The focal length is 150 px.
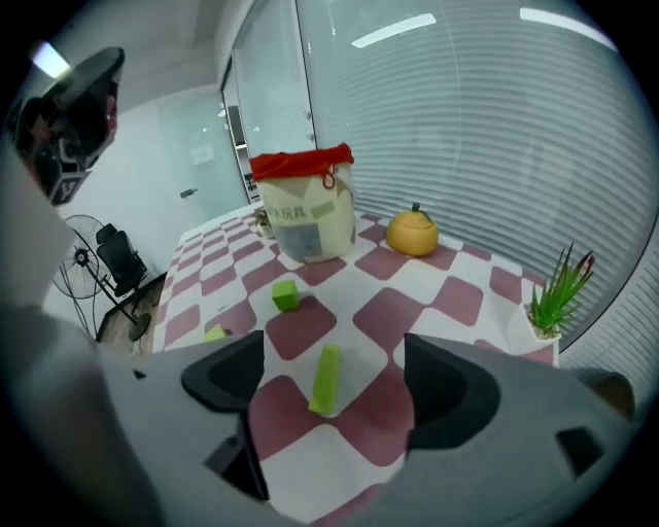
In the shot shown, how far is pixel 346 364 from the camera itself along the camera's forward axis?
0.145 m

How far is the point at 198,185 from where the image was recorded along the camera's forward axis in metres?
1.622

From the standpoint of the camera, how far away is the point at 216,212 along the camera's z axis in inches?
76.78

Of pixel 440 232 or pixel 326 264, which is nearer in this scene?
pixel 326 264

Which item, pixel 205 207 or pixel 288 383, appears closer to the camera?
pixel 288 383

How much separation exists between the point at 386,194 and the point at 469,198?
26.0 cm

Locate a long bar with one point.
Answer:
(325, 378)

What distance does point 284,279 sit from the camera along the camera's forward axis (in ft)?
0.886

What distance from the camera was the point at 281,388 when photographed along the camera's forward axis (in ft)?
0.423

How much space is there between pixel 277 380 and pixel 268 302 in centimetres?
12.0

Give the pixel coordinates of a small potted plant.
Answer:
(556, 297)

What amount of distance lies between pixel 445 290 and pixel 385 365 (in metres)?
0.146

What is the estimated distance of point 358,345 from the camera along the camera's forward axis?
161mm

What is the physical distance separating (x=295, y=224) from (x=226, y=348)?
0.708 ft

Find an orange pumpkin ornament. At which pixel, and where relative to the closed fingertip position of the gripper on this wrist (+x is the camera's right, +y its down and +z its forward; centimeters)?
(415, 233), offset (15.4, -9.8, 14.0)

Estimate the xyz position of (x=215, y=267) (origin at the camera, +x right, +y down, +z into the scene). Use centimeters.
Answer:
(-28.8, 2.0, 33.5)

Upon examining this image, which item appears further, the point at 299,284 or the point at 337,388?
the point at 299,284

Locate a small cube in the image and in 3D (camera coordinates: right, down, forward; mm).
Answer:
[284, 295], at (-61, 49, 199)

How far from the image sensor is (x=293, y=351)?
0.535 feet

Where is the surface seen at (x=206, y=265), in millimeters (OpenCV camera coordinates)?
(-332, 16, 349)

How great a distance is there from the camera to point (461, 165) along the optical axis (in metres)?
0.278
